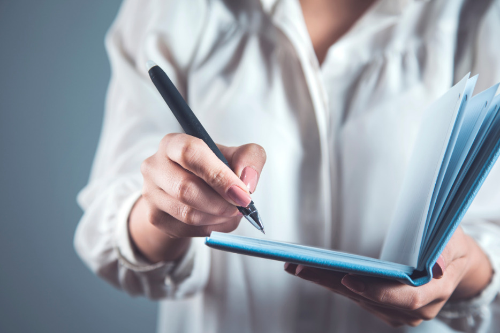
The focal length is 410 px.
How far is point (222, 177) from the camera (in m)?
0.248
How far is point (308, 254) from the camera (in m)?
0.225
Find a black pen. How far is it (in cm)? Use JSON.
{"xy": [192, 127], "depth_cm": 26.7}
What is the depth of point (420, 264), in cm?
23.6
